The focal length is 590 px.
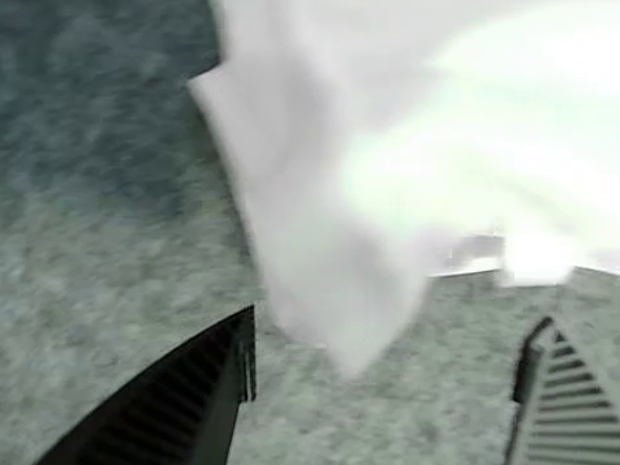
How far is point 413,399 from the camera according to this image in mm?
159

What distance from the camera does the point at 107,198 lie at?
13.7cm

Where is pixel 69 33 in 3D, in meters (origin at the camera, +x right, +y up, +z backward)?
(-0.052, 0.043, -0.126)

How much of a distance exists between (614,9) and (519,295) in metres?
0.069

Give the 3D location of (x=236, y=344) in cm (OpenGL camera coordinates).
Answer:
(-1.5, -2.3, -12.0)

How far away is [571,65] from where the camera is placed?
140 millimetres

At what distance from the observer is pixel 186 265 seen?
0.467 ft

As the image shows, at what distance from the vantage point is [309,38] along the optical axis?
137 mm

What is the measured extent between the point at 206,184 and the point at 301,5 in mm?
46

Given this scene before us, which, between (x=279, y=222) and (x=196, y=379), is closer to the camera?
(x=196, y=379)

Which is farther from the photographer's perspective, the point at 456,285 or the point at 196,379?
the point at 456,285

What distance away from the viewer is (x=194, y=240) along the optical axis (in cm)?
14.1

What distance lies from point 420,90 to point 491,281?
0.166 feet

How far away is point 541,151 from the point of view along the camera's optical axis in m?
0.142

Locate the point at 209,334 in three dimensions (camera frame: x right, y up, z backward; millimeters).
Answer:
(-21, -21, -120)

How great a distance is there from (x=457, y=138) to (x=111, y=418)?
0.314 ft

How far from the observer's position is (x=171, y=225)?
139 millimetres

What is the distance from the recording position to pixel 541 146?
142 mm

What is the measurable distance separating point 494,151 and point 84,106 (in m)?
0.095
